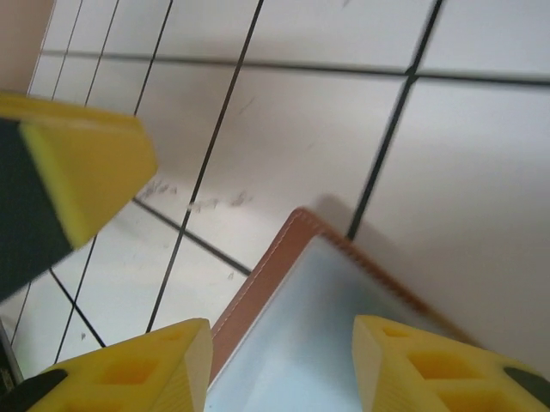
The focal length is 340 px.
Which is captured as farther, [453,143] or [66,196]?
[453,143]

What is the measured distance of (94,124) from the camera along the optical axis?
93 mm

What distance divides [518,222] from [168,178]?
182mm

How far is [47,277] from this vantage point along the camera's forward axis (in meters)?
0.309

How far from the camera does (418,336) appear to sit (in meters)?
0.076

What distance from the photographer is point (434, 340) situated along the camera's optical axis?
74 millimetres

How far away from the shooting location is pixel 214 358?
0.144 metres

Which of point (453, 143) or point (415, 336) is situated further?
point (453, 143)

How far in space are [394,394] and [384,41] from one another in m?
0.128

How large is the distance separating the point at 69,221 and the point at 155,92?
0.179 metres

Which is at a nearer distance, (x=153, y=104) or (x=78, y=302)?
(x=153, y=104)

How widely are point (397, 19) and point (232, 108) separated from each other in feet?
0.301

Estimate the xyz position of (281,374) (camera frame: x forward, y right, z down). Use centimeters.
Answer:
(12.6, 0.3, 6.2)

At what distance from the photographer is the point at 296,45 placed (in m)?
0.165

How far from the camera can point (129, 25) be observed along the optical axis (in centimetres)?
28.7

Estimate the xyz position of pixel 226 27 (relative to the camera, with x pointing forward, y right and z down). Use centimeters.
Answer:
(20.2, -2.9, -11.0)

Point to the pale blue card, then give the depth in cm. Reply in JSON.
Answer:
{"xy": [321, 343], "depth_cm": 11.9}

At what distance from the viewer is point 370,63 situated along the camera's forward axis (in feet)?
0.454
